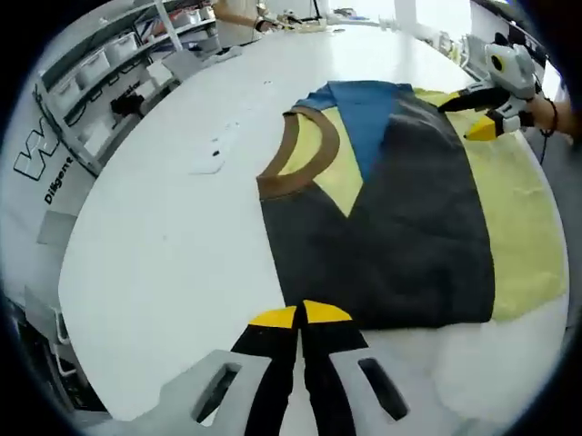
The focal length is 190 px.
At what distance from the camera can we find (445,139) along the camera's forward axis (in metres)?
0.17

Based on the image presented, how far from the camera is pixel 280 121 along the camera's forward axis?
236 millimetres

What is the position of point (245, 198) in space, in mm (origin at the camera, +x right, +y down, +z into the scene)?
(-47, -19, 181)

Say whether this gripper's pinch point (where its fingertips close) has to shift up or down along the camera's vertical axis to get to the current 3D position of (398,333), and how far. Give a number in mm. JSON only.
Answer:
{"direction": "down", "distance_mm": 29}

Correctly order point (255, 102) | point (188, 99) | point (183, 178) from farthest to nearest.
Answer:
point (188, 99) > point (255, 102) > point (183, 178)

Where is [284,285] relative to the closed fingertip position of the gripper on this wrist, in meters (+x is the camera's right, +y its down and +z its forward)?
(-0.005, -0.002, 0.008)

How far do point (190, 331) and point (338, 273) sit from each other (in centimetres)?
13.4

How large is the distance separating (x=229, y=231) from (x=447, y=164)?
231mm

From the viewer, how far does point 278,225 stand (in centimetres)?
15.6

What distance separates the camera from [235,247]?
0.16 meters

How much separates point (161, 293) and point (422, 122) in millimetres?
362

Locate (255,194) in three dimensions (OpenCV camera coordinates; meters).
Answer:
(-0.037, -0.022, 0.181)

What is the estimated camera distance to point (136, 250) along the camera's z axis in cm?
18.2

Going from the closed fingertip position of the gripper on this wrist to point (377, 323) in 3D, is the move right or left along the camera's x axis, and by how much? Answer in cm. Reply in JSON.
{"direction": "right", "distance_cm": 5.7}

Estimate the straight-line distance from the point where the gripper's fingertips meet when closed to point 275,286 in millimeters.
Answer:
16

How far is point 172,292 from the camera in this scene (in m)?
0.15

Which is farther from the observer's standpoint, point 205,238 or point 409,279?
point 205,238

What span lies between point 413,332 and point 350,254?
7.7cm

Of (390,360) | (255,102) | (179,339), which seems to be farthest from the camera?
(255,102)

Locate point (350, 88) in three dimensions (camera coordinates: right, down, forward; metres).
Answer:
(0.088, -0.205, 0.247)

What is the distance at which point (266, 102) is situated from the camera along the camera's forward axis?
276 mm

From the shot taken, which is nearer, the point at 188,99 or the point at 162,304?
the point at 162,304

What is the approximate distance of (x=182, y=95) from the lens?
1.563ft

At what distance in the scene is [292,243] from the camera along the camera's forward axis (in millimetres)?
147

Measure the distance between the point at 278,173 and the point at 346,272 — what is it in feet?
0.37

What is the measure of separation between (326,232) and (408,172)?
9.9 centimetres

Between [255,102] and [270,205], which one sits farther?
[255,102]
